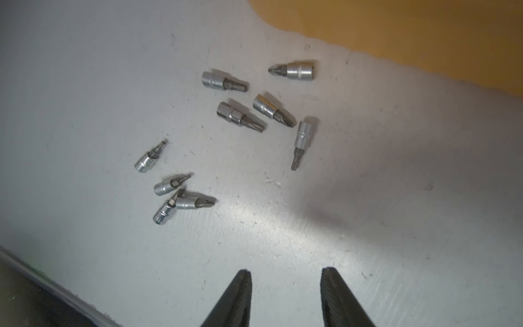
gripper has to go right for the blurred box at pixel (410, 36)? yes
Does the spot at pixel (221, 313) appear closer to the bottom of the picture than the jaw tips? Yes.
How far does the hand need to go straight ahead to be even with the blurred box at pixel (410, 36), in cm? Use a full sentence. Looking down the gripper's axis, the fingertips are behind the blurred box at pixel (410, 36) by 8 centimeters.
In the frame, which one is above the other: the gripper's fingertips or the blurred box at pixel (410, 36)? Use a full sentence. The blurred box at pixel (410, 36) appears above the gripper's fingertips in the frame.
